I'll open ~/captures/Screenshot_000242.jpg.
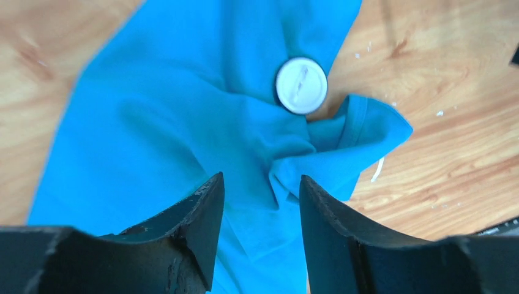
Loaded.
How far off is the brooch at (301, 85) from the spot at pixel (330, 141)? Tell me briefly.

roughly 5 cm

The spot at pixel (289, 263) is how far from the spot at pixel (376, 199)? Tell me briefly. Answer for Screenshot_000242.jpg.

About 10 cm.

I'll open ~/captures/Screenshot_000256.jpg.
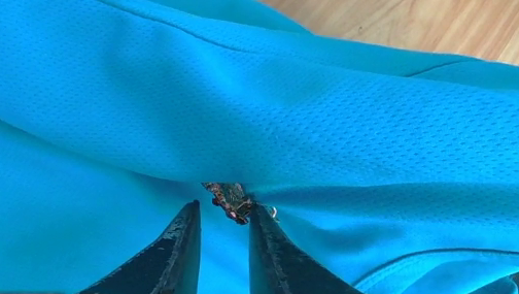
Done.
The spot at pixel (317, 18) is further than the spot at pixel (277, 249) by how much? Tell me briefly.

Something like 14 cm.

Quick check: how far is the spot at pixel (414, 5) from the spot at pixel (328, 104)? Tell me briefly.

Somewhere around 20 cm.

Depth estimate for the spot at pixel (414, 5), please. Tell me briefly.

28 cm from the camera.

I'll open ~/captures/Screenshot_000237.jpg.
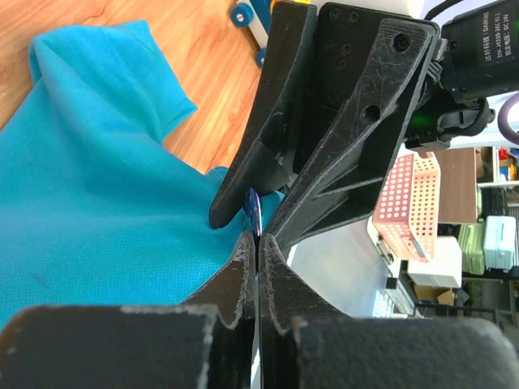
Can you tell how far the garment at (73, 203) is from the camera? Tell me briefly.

It's roughly 24 cm from the lens.

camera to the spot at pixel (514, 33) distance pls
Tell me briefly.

I'd estimate 19 cm.

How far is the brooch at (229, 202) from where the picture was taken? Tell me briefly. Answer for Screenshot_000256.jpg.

Looks like 14 cm.

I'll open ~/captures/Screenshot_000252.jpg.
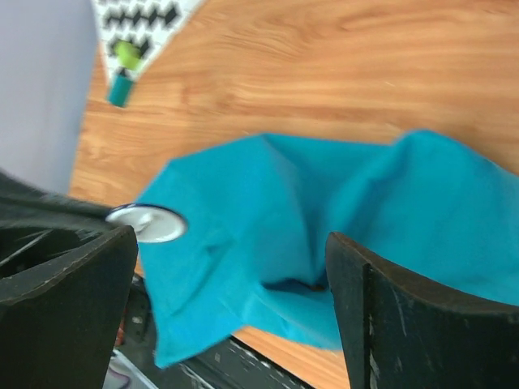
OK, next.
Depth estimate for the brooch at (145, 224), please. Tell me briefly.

18 cm from the camera.

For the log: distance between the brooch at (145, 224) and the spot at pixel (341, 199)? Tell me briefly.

Somewhere around 17 cm.

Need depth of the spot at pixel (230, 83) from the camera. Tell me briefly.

45 cm from the camera.

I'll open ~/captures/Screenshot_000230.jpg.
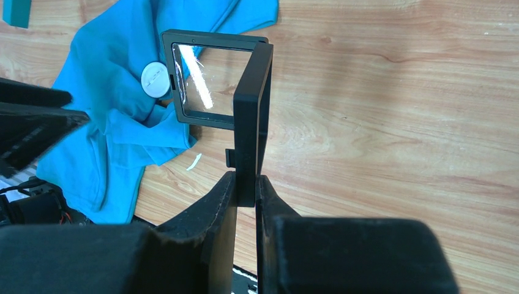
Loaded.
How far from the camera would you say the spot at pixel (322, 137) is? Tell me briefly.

About 25 cm.

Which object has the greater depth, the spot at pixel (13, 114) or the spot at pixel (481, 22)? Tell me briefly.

The spot at pixel (13, 114).

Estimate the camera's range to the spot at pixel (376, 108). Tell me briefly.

Roughly 22 cm from the viewpoint.

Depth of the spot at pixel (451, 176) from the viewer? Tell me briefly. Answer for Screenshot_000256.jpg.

Maybe 11 cm.

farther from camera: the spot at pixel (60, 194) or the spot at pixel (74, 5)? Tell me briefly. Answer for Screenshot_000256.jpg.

The spot at pixel (60, 194) is the farther one.

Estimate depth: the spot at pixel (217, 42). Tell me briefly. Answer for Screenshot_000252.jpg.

It's 47 cm away.

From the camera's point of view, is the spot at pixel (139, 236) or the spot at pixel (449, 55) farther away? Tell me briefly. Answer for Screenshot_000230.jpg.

The farther one is the spot at pixel (449, 55).

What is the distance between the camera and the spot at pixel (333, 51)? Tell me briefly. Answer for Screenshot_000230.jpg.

23 cm from the camera.

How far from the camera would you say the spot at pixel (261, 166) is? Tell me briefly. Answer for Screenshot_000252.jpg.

Around 35 cm.

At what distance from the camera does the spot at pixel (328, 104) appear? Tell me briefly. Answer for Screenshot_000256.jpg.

Maybe 12 cm.

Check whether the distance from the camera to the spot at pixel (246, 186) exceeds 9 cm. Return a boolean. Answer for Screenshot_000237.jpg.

True

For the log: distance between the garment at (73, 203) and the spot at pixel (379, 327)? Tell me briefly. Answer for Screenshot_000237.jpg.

About 25 cm.

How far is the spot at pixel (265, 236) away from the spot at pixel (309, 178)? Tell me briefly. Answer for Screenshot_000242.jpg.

Somewhere around 12 cm.

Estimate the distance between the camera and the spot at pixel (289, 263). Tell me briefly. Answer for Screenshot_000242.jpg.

It's 25 cm away.

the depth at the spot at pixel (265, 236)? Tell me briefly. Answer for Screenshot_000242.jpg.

24 cm.

